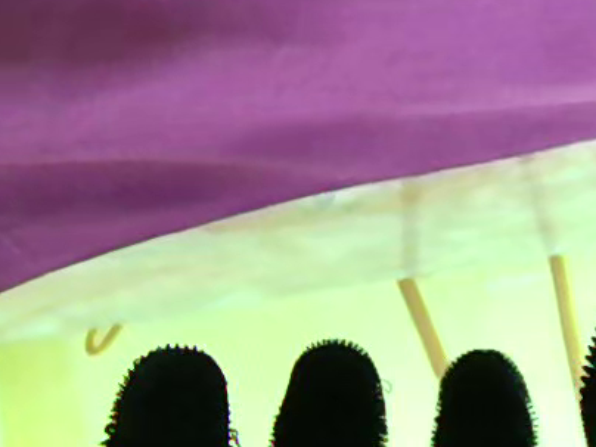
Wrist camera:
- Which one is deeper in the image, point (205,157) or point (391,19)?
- point (205,157)
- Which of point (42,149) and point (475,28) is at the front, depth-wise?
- point (475,28)
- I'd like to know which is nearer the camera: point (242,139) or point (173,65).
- point (173,65)
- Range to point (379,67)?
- 173 mm
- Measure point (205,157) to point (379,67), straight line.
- 53 mm
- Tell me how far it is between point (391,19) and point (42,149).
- 81 mm
